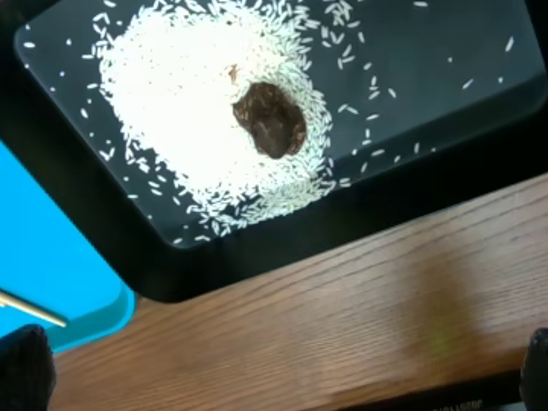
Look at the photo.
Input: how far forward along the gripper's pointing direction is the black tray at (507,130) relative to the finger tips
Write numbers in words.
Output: Eighteen centimetres.
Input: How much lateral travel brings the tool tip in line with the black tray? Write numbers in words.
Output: Twelve centimetres right.
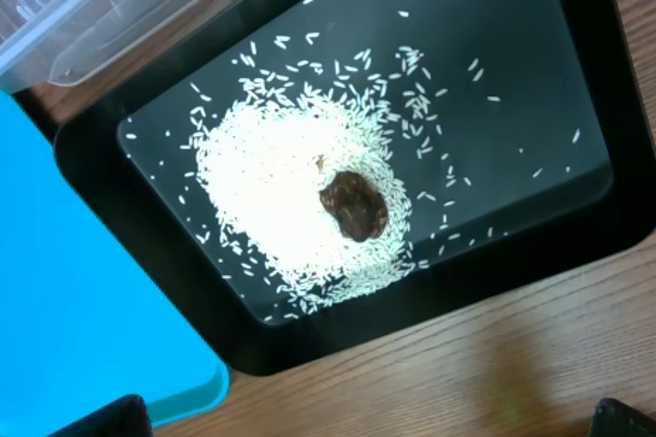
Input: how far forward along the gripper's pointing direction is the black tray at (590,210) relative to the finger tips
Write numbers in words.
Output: Seventeen centimetres.
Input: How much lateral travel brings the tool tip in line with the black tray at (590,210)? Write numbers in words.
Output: Twelve centimetres right.
